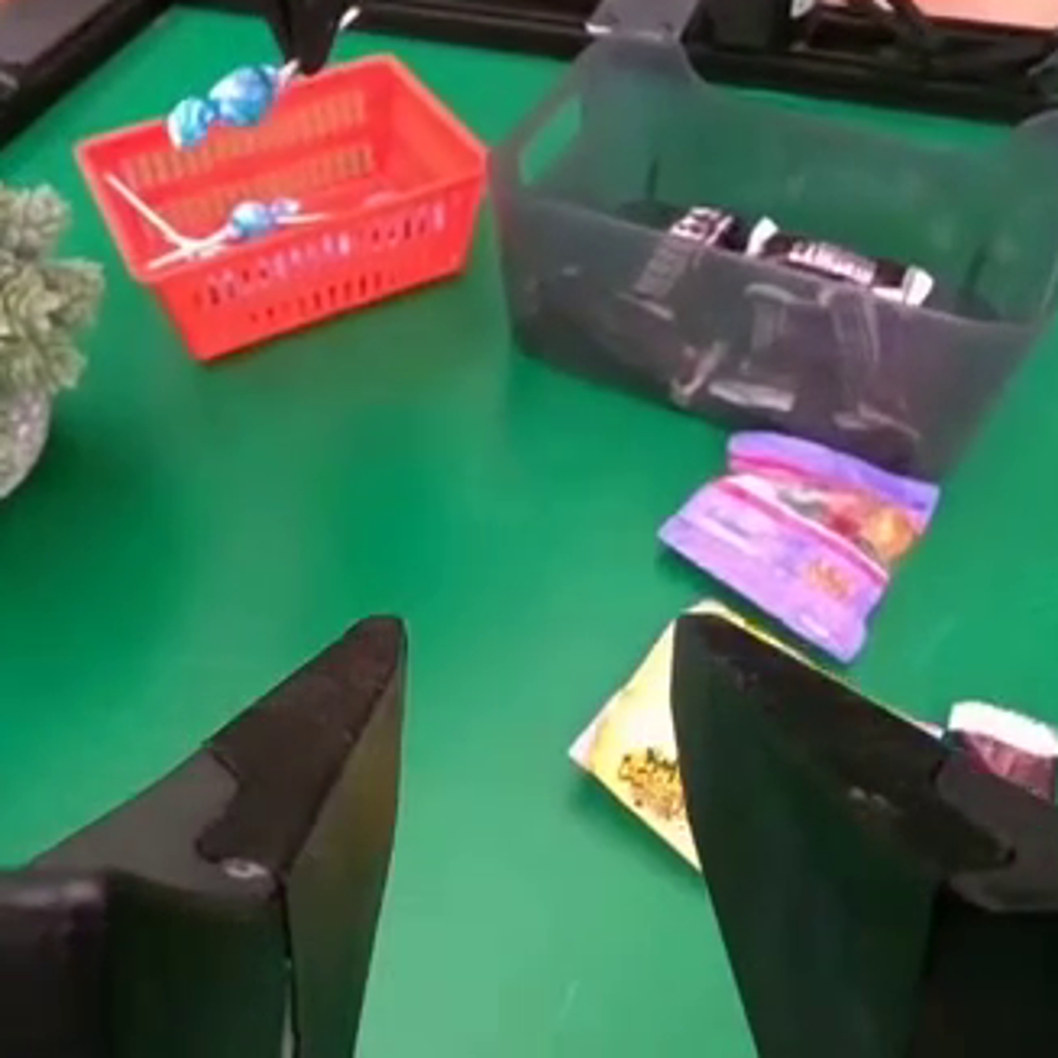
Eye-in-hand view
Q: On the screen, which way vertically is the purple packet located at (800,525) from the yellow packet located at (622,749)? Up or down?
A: Up.
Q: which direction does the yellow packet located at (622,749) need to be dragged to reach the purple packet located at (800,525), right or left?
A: Right.
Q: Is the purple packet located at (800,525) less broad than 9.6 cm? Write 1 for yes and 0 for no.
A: 1
